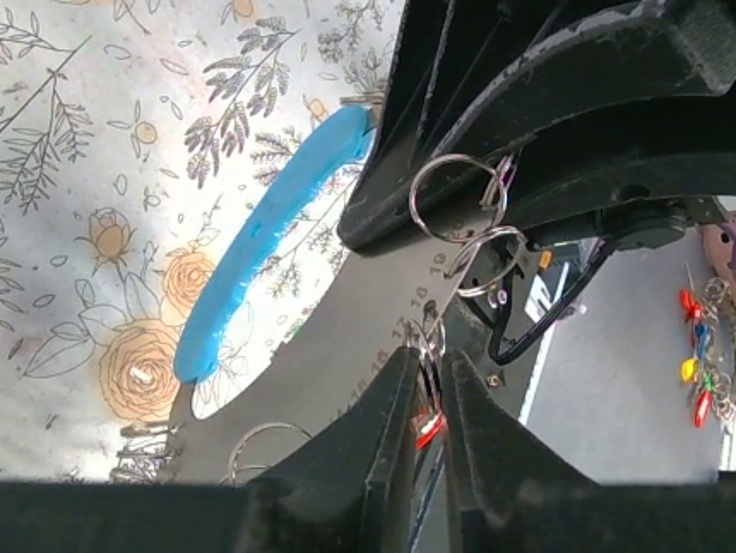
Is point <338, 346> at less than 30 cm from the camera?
Yep.
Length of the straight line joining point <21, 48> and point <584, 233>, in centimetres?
33.0 cm.
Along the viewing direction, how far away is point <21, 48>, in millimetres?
256 mm.
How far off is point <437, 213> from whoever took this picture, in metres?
0.173 m.
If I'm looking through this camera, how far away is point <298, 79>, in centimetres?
35.0 cm.
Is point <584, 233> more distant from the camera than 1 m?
Nope.
